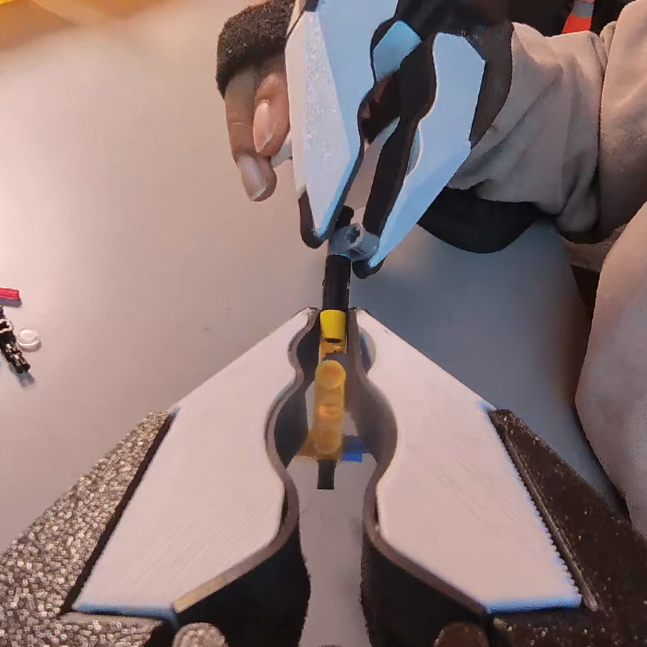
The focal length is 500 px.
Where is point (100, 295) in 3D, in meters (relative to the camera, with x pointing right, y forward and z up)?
(-0.101, 0.236, 0.010)

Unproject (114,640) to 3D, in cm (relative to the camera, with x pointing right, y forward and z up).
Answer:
(-2.5, 5.8, -3.8)

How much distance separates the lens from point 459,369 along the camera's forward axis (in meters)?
0.28

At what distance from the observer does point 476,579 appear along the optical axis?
0.06m

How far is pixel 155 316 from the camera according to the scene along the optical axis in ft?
0.78

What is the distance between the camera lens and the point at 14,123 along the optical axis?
0.30 metres

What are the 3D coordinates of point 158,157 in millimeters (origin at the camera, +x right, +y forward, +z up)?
(-100, 321, 97)

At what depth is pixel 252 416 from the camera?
0.310 ft

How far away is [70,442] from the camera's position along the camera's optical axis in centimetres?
18.6

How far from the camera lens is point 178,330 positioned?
23.6cm

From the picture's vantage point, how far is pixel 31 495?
0.556 ft

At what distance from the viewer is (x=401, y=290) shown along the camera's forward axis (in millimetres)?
309
